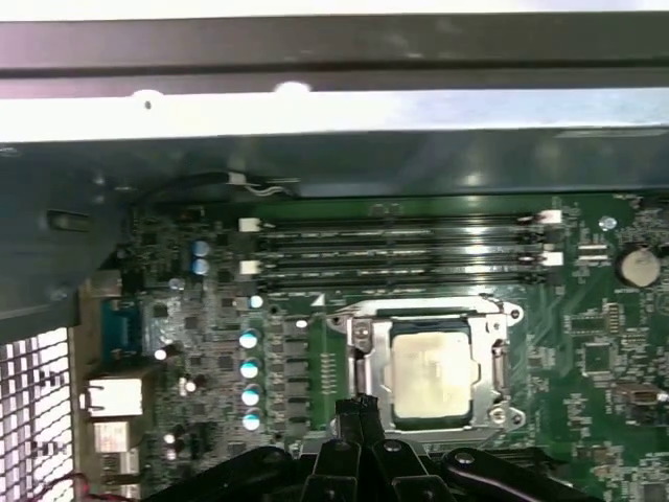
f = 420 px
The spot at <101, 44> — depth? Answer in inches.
Measured from the camera, the spot at <101, 44> is 2.5 inches away.

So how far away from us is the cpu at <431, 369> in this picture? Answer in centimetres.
The distance from the camera to the cpu at <431, 369> is 20.9 centimetres.

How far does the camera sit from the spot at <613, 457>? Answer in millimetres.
The estimated depth of the spot at <613, 457> from the camera is 220 millimetres.

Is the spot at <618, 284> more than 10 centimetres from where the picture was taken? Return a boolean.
True

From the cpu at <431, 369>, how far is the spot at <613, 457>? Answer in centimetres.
In the real scene, the cpu at <431, 369> and the spot at <613, 457> are separated by 11.4 centimetres, point to point.

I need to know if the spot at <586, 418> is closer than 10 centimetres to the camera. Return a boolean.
False

